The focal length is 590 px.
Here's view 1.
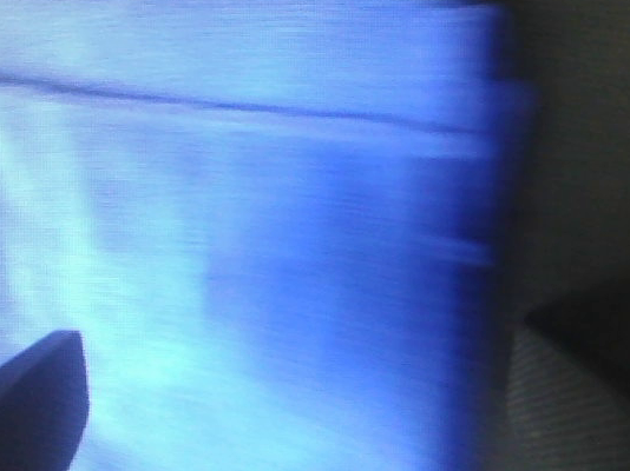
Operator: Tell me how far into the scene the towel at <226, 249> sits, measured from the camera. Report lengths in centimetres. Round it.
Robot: 13cm
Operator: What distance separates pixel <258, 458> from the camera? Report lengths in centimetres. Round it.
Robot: 15cm
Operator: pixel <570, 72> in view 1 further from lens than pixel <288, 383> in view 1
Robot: Nope
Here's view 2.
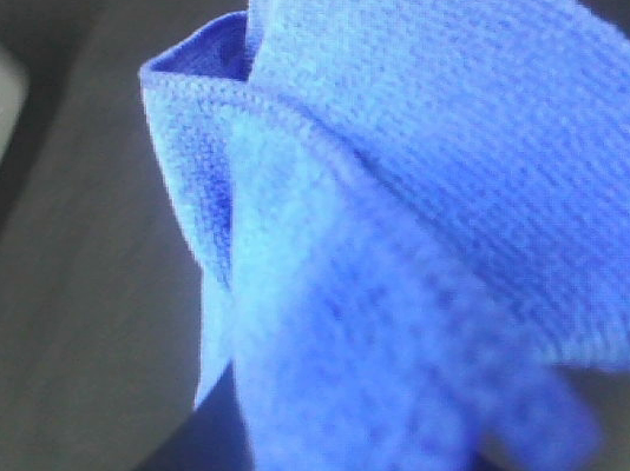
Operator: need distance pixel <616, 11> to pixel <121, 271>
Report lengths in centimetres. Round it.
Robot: 47cm
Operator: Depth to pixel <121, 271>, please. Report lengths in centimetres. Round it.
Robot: 53cm
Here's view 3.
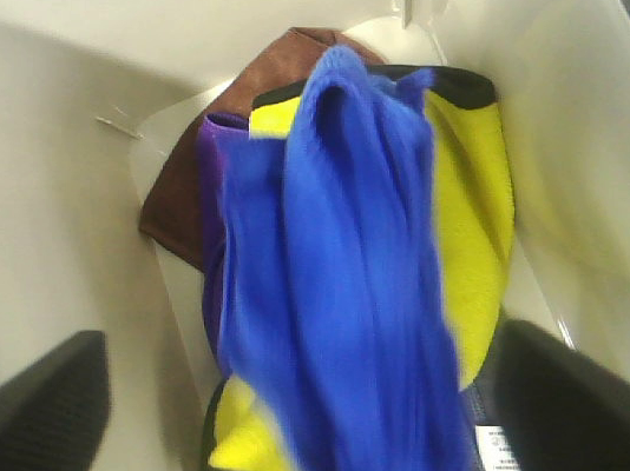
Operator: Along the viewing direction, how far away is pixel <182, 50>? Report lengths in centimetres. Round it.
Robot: 36cm
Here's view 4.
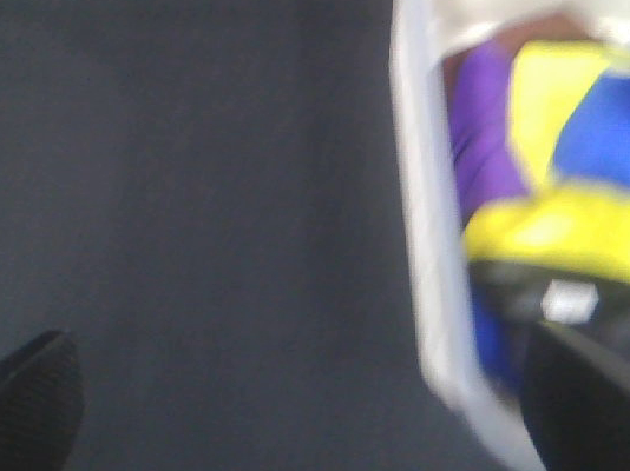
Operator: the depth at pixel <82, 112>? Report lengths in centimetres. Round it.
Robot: 50cm
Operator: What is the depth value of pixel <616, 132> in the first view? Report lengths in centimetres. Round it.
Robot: 9cm
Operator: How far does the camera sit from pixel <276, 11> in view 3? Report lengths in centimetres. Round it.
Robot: 35cm
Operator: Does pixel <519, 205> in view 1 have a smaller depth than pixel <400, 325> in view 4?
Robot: Yep
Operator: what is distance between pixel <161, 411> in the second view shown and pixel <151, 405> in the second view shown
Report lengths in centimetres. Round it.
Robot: 1cm
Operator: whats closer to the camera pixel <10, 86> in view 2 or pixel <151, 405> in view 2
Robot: Pixel <151, 405> in view 2
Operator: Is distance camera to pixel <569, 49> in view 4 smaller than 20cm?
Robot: Nope
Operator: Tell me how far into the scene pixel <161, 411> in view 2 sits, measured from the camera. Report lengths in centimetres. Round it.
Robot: 48cm
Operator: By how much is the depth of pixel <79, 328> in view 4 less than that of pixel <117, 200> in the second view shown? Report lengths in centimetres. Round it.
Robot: 9cm
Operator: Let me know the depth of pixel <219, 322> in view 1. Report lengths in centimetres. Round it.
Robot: 14cm
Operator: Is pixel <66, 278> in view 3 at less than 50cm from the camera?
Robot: Yep
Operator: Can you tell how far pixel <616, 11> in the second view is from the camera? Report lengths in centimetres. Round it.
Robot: 49cm
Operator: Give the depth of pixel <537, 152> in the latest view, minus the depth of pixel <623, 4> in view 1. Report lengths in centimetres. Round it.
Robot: 39cm
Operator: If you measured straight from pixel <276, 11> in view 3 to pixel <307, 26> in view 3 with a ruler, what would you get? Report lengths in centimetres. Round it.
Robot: 3cm
